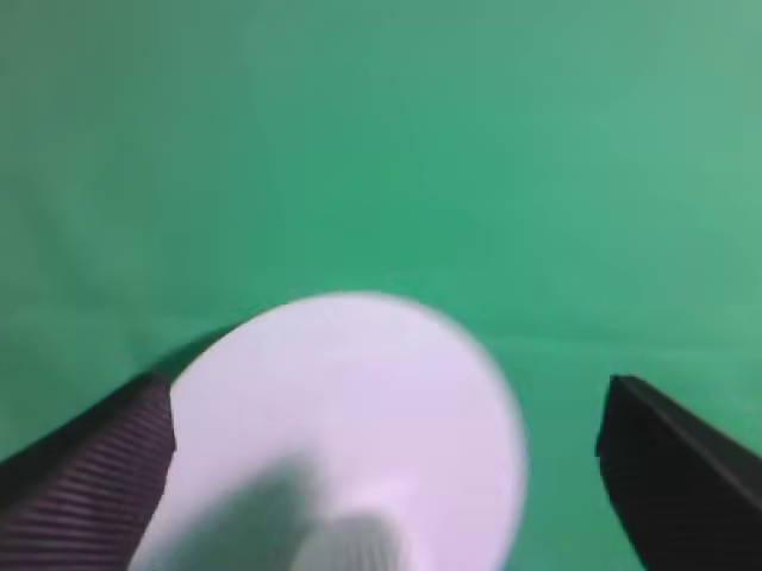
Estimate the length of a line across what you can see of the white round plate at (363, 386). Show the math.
Physical size ≈ 6.7 cm
Edge pixels: (328, 295), (328, 519)
Size in the image = 519 - 295 = 224 px
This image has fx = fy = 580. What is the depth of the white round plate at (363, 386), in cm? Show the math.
Distance = focal length · physical size / size in the image = 580 · 6.7 / 224 = 17.3 cm
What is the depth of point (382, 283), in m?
0.187
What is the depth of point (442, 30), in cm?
19.3
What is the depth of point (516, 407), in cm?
18.7
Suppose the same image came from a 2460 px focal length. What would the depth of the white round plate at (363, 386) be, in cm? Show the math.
Distance = focal length · physical size / size in the image = 2460 · 6.7 / 224 = 73.6 cm
